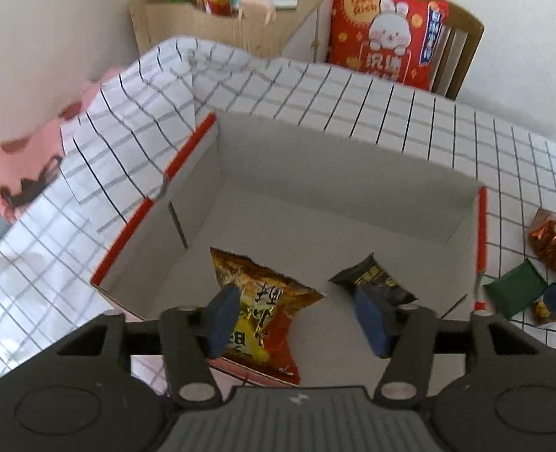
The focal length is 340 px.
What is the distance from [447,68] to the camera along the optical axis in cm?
94.6

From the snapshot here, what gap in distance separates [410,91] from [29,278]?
0.630m

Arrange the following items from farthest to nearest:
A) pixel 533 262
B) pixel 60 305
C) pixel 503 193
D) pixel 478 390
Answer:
pixel 503 193
pixel 533 262
pixel 60 305
pixel 478 390

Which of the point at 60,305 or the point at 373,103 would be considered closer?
the point at 60,305

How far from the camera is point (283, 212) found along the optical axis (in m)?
0.386

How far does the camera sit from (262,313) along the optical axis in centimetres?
26.0

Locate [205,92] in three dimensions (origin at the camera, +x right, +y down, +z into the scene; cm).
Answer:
(-11.5, -20.7, 50.0)

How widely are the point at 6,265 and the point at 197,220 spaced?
9.58 inches

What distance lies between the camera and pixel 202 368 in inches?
2.63

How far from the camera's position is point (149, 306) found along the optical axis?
31.4 cm

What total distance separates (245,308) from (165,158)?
0.268 meters

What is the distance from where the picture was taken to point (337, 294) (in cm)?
33.1

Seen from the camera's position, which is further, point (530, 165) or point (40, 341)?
point (530, 165)

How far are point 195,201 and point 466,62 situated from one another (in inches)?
39.35

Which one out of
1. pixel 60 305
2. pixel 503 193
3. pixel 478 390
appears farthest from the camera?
pixel 503 193

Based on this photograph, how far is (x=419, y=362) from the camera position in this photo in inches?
2.66

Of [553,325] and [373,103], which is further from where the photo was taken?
[373,103]

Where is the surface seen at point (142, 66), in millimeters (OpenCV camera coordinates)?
(-229, -261, 495)

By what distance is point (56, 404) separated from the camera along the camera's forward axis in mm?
50

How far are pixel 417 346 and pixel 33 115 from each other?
64.8 centimetres

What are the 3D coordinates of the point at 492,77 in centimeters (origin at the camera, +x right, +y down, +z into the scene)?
(75.0, -51.9, 94.9)

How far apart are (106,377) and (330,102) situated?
51.4cm

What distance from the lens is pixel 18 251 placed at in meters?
0.323
